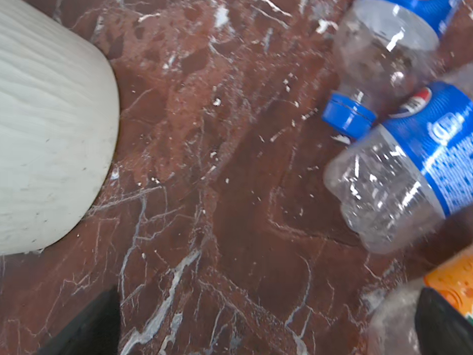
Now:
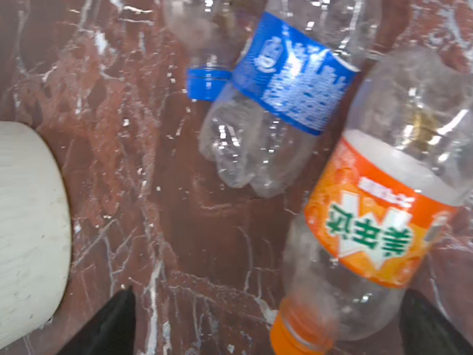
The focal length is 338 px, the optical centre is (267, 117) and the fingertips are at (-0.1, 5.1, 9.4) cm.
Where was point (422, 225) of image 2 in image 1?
out of view
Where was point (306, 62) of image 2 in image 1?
out of view
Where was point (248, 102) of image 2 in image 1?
[400, 157]
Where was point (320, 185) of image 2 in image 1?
[459, 274]
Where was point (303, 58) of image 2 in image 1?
out of view
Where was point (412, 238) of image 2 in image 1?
out of view
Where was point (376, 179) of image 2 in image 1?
out of view
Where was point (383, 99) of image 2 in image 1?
out of view
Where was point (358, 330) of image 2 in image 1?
out of view
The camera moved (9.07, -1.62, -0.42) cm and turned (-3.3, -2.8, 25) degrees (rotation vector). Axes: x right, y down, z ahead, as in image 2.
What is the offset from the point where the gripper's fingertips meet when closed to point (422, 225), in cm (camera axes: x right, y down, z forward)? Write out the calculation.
Same point in image 1: out of view, so can't triangulate
Estimated depth ≈ 13.4 cm
Right of the camera ≈ 6.1 cm
Down from the camera ≈ 4.0 cm
From the fingertips = (right, down, depth) - fingertips = (6.1, 4.0, 13.4) - (-0.1, 5.1, 9.4) = (6.2, -1.1, 4.0) cm
If I closed now, would that point be between the fingertips? no
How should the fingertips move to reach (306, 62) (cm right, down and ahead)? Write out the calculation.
Same point in image 1: out of view, so can't triangulate
Estimated depth ≈ 17.1 cm
Right of the camera ≈ 2.0 cm
Down from the camera ≈ -2.6 cm
From the fingertips = (right, down, depth) - fingertips = (2.0, -2.6, 17.1) - (-0.1, 5.1, 9.4) = (2.1, -7.7, 7.7) cm
If I closed now, would that point be between the fingertips? no
